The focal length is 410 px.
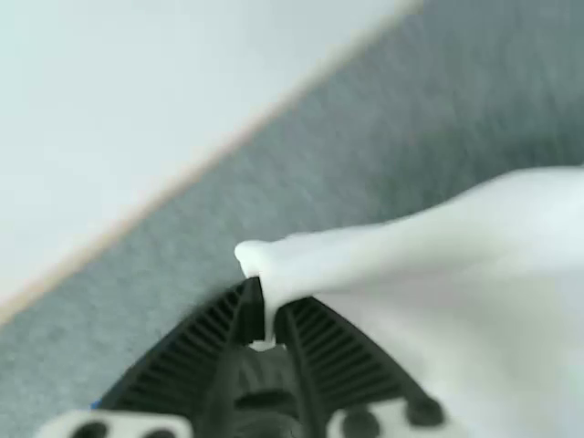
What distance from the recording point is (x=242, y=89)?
1.327 feet

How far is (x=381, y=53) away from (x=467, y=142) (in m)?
0.128

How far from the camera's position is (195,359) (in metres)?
0.095

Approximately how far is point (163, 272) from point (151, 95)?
176 millimetres

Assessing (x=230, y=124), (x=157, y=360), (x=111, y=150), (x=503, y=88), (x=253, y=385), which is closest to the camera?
(x=157, y=360)

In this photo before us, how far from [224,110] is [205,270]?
16.1cm

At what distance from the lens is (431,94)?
0.375 m

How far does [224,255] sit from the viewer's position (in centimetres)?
40.8

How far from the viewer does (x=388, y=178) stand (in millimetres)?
368

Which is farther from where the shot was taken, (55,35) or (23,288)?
(23,288)

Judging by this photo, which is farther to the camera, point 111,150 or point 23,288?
point 23,288

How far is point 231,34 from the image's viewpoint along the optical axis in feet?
1.172

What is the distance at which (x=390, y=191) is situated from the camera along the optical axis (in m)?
0.364

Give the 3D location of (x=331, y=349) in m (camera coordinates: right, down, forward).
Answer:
(0.010, 0.031, 0.098)

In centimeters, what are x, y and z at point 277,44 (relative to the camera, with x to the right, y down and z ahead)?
(-1.2, -16.3, 38.3)

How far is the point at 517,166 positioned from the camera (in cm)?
32.9

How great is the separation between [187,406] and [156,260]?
0.375 m

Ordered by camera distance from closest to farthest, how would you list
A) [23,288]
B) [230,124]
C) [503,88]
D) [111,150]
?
[503,88]
[111,150]
[230,124]
[23,288]

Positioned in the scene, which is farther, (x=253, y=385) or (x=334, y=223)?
(x=334, y=223)

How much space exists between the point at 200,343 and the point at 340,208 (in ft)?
0.944

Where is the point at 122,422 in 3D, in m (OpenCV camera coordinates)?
(-0.030, 0.036, 0.074)

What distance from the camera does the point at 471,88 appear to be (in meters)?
0.362

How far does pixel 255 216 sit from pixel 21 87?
0.219 meters
